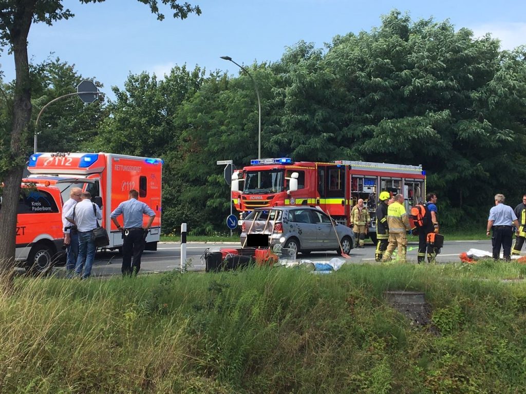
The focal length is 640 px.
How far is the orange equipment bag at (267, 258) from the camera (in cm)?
973.4
